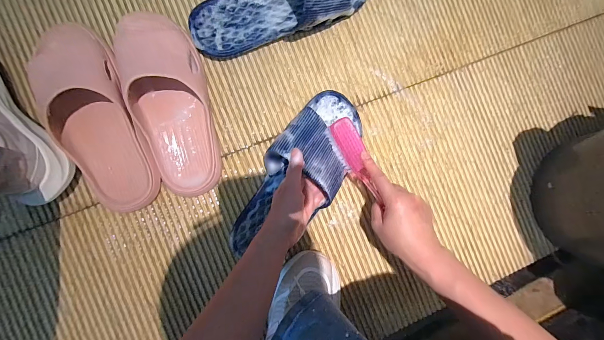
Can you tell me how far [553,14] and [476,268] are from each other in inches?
18.35

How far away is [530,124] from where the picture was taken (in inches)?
18.65

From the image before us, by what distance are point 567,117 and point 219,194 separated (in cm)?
60.5

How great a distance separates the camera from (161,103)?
0.39 metres

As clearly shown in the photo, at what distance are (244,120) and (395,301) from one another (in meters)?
0.37

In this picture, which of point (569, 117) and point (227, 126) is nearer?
point (227, 126)

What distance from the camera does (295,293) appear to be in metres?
0.36

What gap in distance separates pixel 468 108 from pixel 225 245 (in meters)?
0.45

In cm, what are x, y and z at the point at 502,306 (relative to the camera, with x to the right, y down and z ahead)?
(22.0, 15.0, 30.2)

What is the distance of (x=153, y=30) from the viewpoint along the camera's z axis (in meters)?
0.38

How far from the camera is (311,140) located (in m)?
0.38

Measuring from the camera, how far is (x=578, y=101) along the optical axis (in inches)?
19.20

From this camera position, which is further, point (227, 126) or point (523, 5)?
point (523, 5)

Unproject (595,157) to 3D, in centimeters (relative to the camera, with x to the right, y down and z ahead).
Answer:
(43.6, -1.9, 40.9)

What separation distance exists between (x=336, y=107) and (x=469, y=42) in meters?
0.27

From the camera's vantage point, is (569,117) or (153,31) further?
(569,117)

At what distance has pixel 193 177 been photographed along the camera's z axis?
0.39 m

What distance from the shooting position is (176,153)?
15.38 inches

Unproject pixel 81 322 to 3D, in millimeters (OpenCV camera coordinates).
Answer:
(-303, 209, 378)

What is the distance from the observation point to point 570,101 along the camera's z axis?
0.48 metres

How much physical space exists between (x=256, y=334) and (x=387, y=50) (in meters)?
0.44
